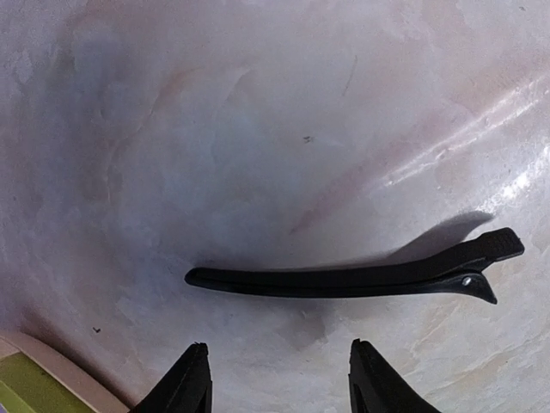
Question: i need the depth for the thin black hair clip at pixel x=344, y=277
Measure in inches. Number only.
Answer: 4

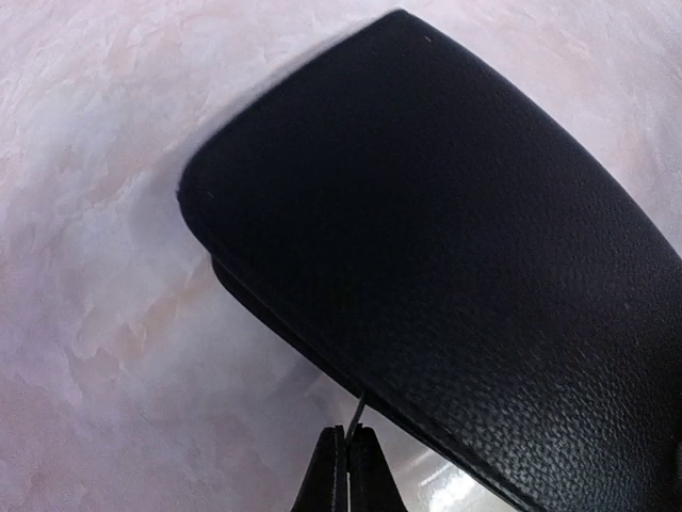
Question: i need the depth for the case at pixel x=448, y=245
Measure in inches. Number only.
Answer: 4

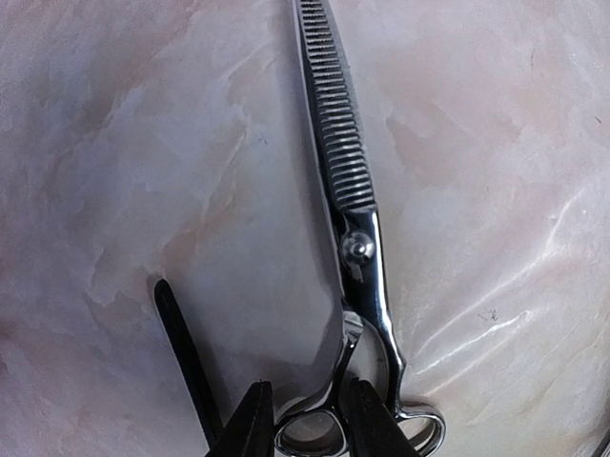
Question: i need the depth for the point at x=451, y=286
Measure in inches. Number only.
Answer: 3

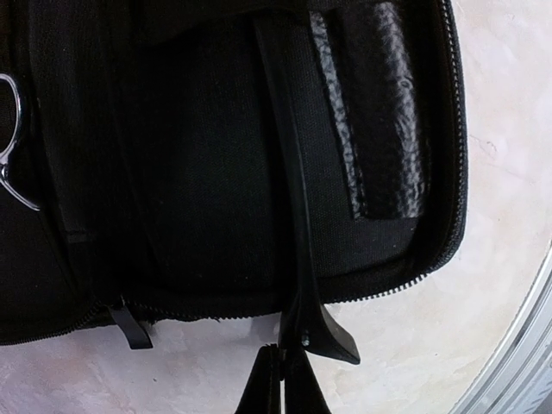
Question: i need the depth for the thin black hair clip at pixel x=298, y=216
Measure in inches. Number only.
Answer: 3

